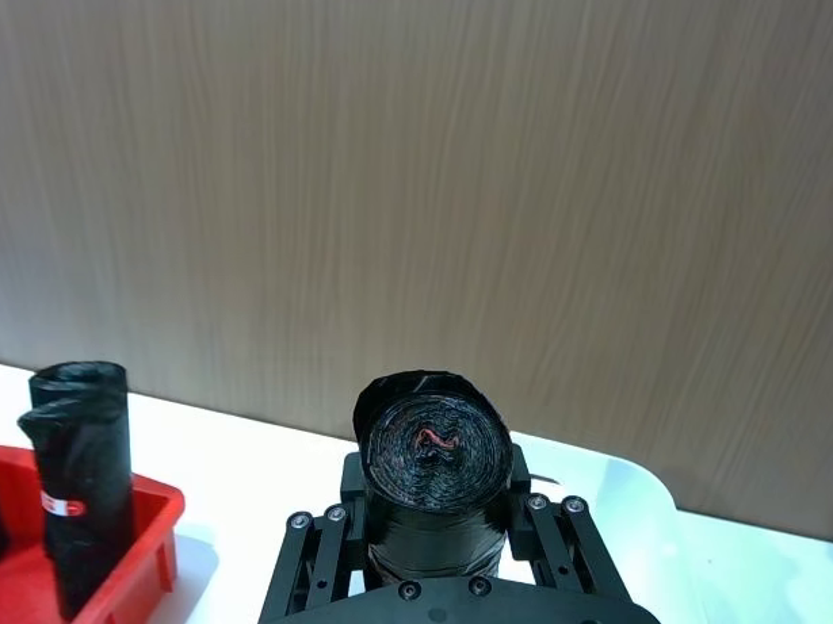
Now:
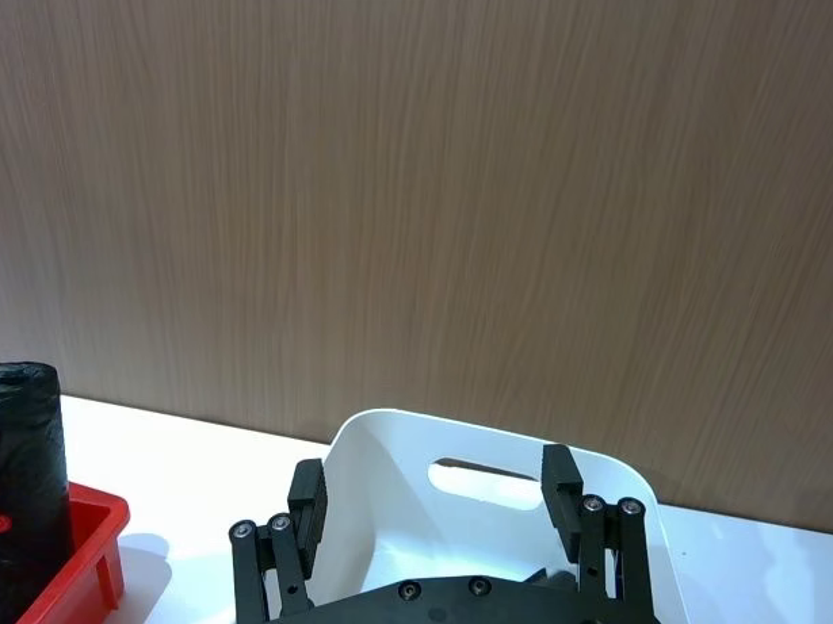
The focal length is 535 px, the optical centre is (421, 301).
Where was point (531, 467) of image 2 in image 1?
[563, 472]
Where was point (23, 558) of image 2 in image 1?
[94, 540]
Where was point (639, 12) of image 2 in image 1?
[677, 36]
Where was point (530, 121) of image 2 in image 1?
[567, 138]
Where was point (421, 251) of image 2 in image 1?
[459, 261]
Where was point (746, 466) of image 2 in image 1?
[776, 477]
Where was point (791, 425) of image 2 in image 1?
[823, 438]
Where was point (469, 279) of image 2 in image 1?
[504, 289]
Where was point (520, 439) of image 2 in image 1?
[551, 445]
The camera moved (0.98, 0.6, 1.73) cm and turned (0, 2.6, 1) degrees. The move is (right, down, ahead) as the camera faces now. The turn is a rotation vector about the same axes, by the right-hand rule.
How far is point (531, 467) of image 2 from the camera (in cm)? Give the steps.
In image 1: (563, 472)
Lens distortion: small
Without the rotation = (563, 472) rotated by (0, -2.6, -1) degrees = (540, 468)
Disparity in x = 540 - 531 = 9 px, too small to triangulate
Depth by eye ≈ 35.5 cm
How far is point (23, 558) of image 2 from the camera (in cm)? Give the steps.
In image 1: (94, 540)
Lens distortion: small
Without the rotation = (94, 540) rotated by (0, -2.6, -1) degrees = (64, 553)
Disparity in x = 64 - 23 = 41 px
Pixels from centre = 64 - 421 = -357 px
Depth = (focal length * move right - pixels from centre * move ahead) / disparity = (535 * 0.98 - (-357) * 1.73) / 41 = (524.3 - (-617.61)) / 41 = 1141.91 / 41 = 27.9 cm
